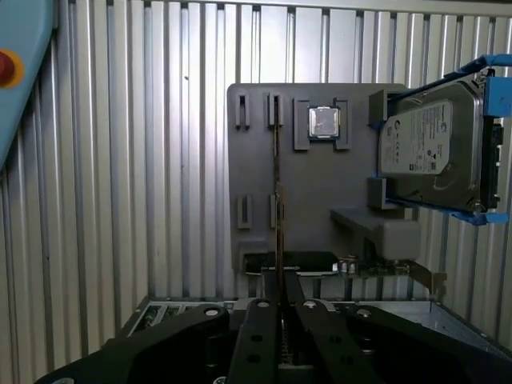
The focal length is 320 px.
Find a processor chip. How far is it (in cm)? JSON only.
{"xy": [324, 122], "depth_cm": 34.5}
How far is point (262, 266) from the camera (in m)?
0.299
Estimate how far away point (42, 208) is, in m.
0.354
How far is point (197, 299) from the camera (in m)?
0.372
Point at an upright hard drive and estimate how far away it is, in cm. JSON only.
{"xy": [432, 147], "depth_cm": 26.5}
